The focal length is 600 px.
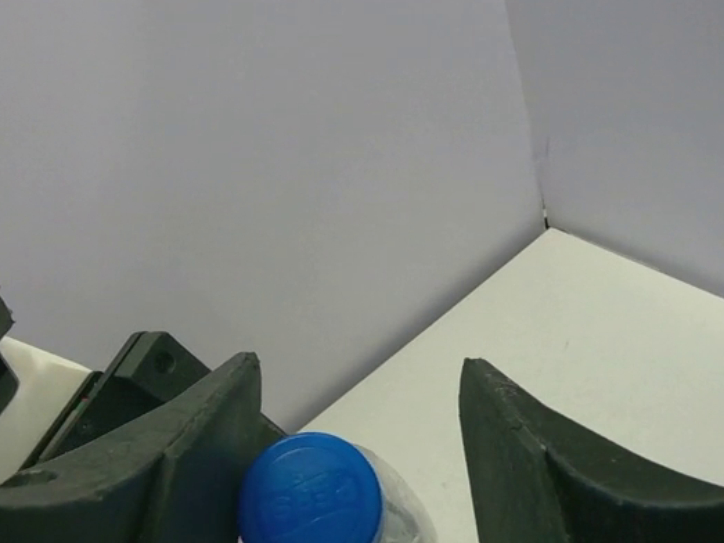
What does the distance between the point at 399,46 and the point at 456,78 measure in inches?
4.27

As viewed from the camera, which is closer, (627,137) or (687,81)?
(687,81)

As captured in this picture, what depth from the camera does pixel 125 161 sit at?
61.9 centimetres

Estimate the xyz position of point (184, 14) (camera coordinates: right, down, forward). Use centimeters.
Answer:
(-17.5, -25.4, 60.2)

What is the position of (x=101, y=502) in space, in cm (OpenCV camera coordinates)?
(-2.7, 2.4, 6.2)

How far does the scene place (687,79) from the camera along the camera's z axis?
0.674m

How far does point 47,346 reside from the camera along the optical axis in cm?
63.9

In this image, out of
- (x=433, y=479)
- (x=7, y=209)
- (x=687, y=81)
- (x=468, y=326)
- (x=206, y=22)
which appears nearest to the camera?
(x=7, y=209)

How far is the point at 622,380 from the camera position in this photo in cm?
76.8

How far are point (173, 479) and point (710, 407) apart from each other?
77.2cm

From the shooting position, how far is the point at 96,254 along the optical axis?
63.5cm

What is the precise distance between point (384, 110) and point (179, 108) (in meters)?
0.264

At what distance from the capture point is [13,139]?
557 mm

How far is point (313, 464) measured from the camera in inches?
4.67

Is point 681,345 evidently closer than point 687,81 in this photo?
No

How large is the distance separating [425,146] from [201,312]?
1.227ft

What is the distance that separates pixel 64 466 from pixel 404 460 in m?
0.746

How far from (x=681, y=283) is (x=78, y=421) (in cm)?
86.1

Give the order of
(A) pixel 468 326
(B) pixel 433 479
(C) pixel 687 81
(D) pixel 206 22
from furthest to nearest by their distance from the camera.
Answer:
(A) pixel 468 326 → (B) pixel 433 479 → (C) pixel 687 81 → (D) pixel 206 22

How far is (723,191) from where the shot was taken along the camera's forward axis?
0.721 metres

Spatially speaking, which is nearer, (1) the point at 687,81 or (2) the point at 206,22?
(2) the point at 206,22

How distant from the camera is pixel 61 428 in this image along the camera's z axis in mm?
203

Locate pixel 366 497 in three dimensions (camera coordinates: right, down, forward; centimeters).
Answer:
(0.1, 4.4, 11.6)
